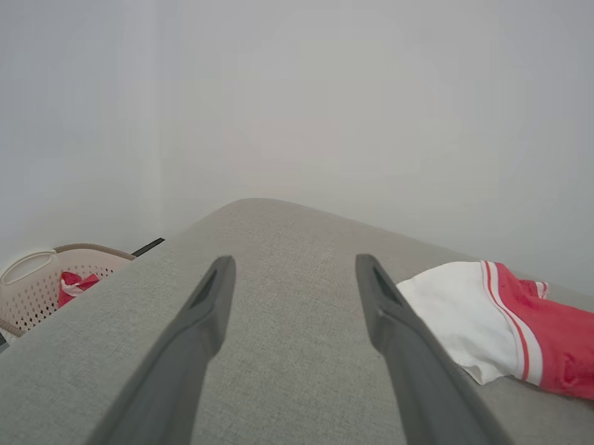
Q: How far does the spot at 172,117 lie from the point of view of this shot? Tell me briefly.
A: Around 73.9 cm.
Q: camera to the spot at 577,275 distance pls
Answer in a sentence.
A: The depth is 58.4 cm.
Q: Verify: the spot at 541,174 has smaller depth from the camera than the spot at 63,235. Write 1 for yes and 0 for no.
A: 1
Q: Along the viewing direction, how far away is the spot at 67,382? Answer in a sentence.
A: That's 22.4 cm.
Q: How far do you reckon the spot at 67,382 is from the spot at 172,117? Tell me briefly.
A: 65.5 cm
Q: Find the distance between the spot at 533,370 and the camera. Answer in a sentence.
A: The depth is 24.7 cm.
